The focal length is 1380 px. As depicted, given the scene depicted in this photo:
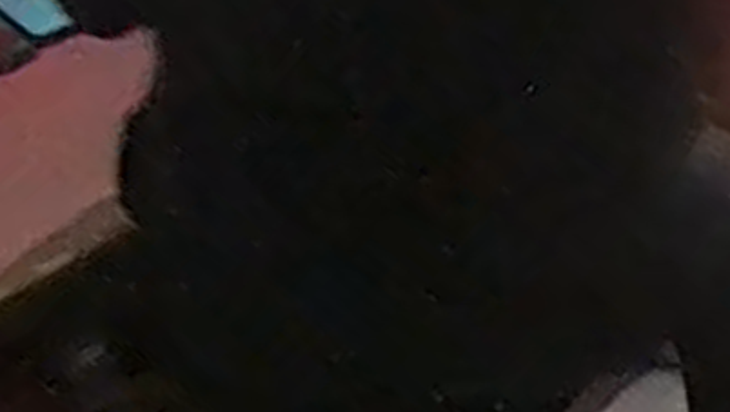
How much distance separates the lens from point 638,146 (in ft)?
4.788

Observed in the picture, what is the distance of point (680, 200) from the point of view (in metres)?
1.454

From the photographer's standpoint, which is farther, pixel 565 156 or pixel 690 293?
pixel 690 293

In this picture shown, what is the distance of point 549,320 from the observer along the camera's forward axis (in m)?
1.489

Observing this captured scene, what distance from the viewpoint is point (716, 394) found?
5.175 ft

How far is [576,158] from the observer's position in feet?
4.706

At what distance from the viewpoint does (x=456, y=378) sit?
1.494m

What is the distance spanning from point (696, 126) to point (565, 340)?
27.1 cm

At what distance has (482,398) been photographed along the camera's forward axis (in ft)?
4.933

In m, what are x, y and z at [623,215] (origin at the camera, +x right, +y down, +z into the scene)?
(0.273, 0.010, 1.455)

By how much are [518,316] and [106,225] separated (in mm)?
606

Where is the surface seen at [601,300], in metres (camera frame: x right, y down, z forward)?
(0.258, 0.103, 1.502)

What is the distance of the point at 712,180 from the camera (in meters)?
1.466

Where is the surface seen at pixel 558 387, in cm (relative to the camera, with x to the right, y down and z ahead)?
(21.5, 20.2, 153.0)

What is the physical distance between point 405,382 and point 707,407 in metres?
0.378

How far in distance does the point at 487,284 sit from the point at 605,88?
23.7 centimetres

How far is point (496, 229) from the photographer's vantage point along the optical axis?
4.644 feet

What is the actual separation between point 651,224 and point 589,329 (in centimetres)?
14.2

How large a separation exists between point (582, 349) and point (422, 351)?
0.626 feet
